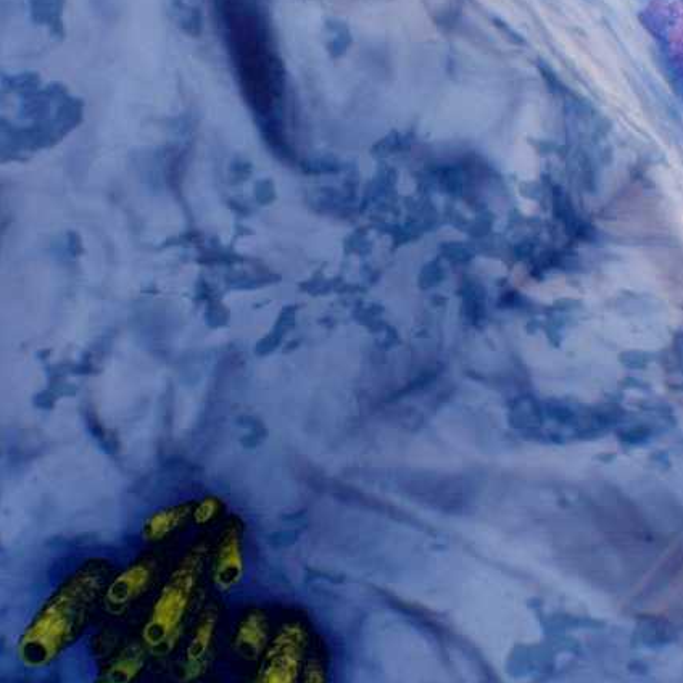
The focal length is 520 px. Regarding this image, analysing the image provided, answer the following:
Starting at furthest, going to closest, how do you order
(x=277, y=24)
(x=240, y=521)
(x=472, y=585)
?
(x=240, y=521), (x=472, y=585), (x=277, y=24)

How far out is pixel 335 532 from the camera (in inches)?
112

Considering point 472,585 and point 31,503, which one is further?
point 31,503

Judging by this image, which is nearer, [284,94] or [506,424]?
[284,94]

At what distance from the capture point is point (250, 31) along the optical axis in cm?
236

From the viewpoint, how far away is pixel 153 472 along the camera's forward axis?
2912 mm

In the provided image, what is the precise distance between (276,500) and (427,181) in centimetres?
186

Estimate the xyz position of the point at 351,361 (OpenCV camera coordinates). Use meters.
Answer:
(0.07, 0.09, 2.77)

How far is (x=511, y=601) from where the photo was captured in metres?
2.62

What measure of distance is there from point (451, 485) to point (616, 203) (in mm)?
2002

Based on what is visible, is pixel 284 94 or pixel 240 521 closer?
pixel 284 94

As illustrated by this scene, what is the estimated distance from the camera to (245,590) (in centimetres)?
293

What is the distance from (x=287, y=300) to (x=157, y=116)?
3.57ft

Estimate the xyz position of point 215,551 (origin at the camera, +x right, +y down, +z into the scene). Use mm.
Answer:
(-569, 947, 2596)

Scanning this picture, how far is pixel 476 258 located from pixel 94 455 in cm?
228

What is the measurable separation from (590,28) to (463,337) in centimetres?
428

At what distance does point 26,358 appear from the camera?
2.86 m

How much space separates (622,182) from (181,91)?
8.74ft

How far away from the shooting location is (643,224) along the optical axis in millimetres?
2972

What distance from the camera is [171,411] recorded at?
287 cm

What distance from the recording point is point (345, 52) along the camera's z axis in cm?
243

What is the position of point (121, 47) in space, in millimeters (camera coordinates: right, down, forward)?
(-1029, -1388, 2354)

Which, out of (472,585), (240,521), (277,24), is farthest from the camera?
(240,521)
